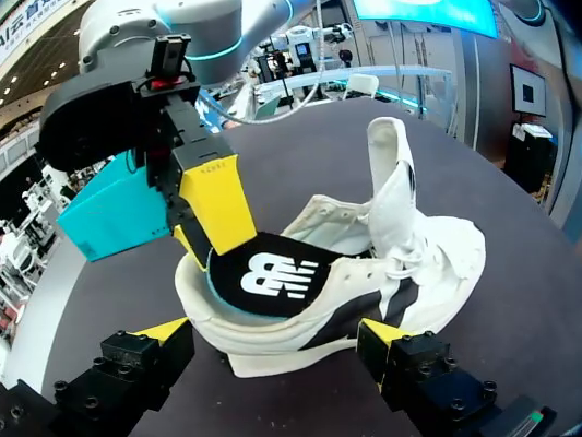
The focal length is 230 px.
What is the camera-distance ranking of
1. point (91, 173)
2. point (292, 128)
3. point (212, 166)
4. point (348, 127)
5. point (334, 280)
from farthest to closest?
1. point (91, 173)
2. point (292, 128)
3. point (348, 127)
4. point (334, 280)
5. point (212, 166)

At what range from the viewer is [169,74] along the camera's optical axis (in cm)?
9.7

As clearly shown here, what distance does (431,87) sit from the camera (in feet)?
7.113

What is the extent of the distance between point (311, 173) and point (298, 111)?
1.747 ft

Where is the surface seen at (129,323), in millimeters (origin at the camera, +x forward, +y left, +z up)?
(243, 228, -146)

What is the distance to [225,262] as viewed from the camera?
0.135 metres

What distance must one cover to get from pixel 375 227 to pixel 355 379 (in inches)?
5.54

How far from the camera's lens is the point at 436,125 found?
2328 millimetres

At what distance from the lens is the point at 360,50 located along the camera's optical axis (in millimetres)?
3843

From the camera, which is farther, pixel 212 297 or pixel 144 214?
pixel 144 214

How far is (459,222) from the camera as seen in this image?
17.9 cm

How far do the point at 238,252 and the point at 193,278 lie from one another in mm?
37

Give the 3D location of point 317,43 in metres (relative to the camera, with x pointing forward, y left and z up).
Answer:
(2.302, -0.370, 2.233)

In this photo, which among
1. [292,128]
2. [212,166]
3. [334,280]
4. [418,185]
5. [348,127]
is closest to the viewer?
[212,166]

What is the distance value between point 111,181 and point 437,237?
756 millimetres

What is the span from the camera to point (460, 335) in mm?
155

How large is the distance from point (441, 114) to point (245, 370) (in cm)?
302.8

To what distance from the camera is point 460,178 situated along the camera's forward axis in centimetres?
33.2

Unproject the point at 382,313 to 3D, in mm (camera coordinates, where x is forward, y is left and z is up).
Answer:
(138, -63, -62)

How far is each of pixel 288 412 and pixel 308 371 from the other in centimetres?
4.2

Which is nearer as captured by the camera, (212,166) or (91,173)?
(212,166)

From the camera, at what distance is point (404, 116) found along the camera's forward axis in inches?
24.16

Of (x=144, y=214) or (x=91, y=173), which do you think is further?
(x=91, y=173)
